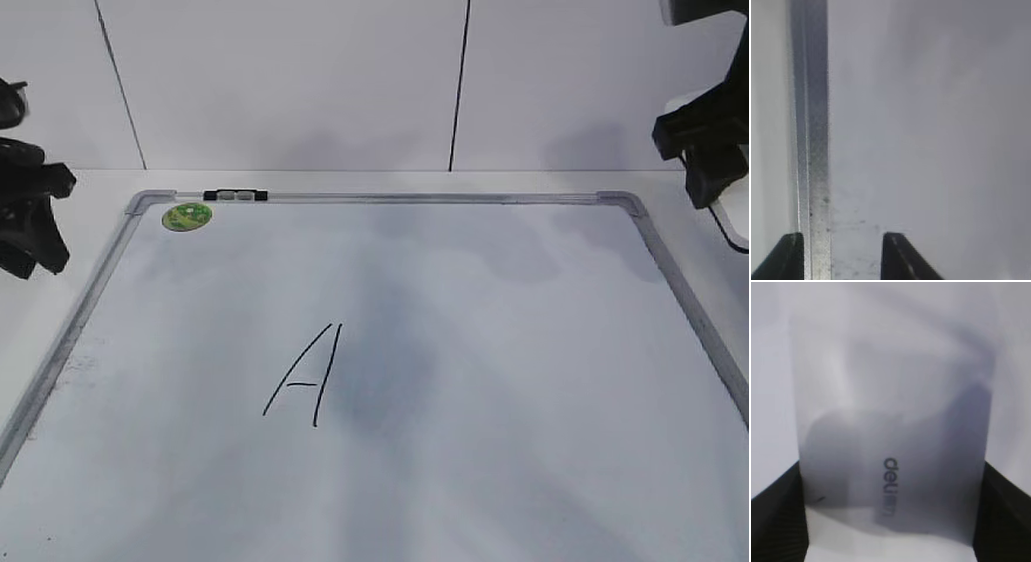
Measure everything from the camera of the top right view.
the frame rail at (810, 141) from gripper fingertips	8.4 cm.
